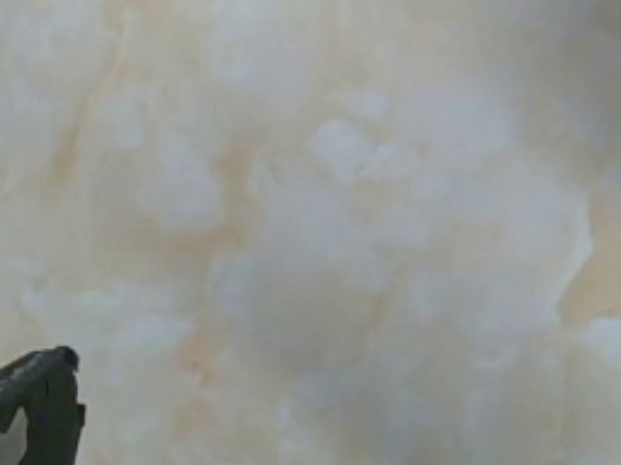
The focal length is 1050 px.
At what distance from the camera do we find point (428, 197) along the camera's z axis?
25.8 cm

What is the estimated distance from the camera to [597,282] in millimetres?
238

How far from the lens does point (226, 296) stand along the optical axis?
29.0cm

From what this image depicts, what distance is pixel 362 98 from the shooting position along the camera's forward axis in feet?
0.87

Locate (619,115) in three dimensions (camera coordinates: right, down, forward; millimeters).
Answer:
(70, -26, 233)

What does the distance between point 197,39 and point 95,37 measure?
36 millimetres

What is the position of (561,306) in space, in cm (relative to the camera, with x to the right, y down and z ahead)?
(5.9, 1.7, 24.3)

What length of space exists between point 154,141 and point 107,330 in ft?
0.19

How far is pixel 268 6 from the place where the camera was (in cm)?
27.6

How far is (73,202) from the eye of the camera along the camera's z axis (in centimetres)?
31.5

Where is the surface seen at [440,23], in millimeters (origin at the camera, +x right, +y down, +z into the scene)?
(32, -50, 252)

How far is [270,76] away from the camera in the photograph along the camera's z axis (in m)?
0.28

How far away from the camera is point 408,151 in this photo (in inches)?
10.22

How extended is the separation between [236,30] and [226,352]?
8.8 cm

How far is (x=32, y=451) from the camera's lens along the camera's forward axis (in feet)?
0.44
